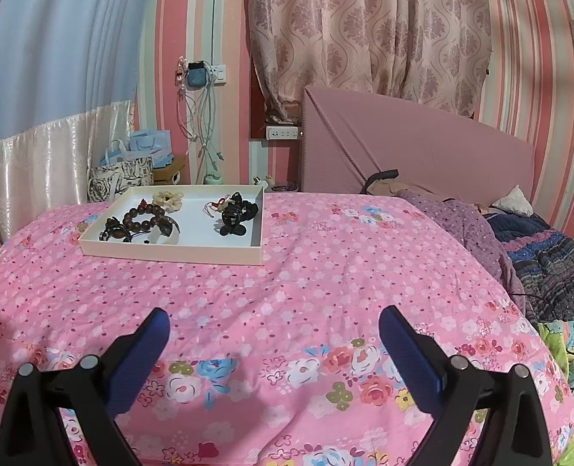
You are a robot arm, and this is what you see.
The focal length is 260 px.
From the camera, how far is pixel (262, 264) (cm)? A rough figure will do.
39 cm
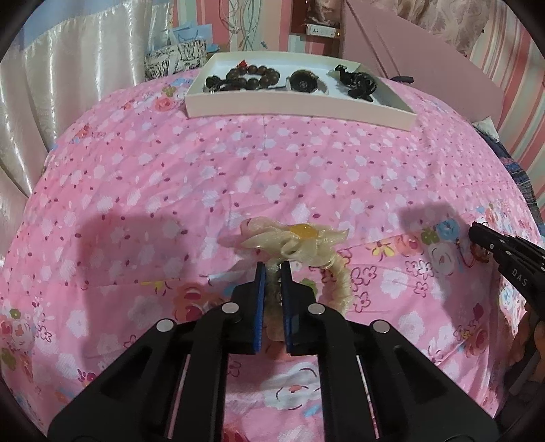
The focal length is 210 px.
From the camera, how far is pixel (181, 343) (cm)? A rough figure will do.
6 cm
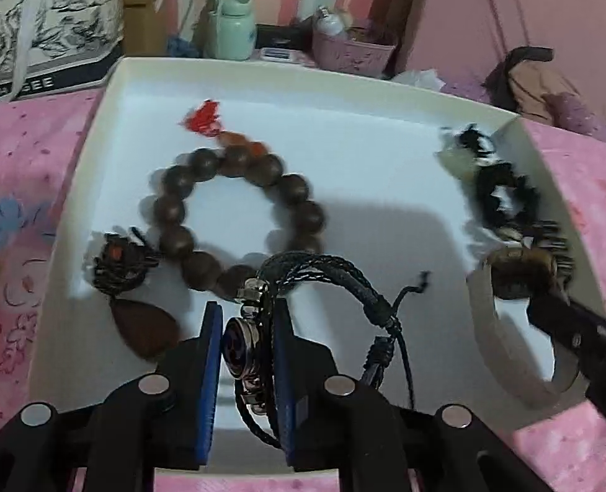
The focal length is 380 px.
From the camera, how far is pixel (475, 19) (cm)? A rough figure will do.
74 cm
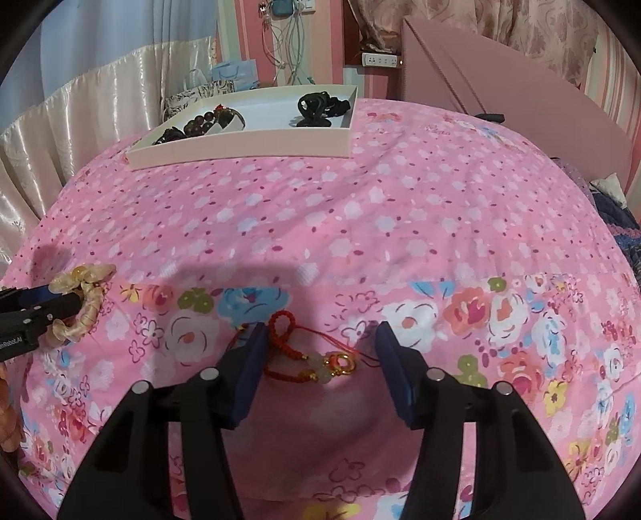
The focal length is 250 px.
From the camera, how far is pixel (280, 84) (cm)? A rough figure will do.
87 cm
